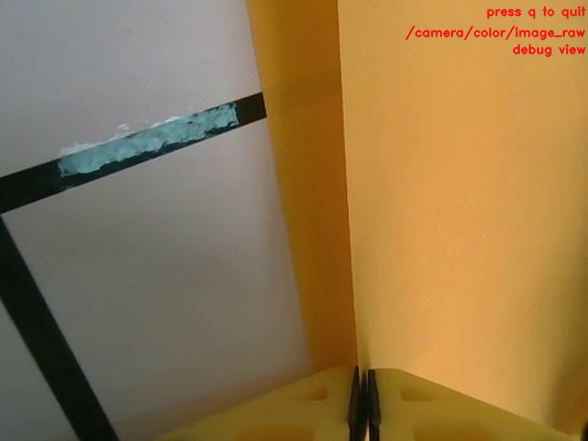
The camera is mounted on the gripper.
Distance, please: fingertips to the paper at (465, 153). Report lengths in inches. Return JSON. {"estimate_in": 2.0}
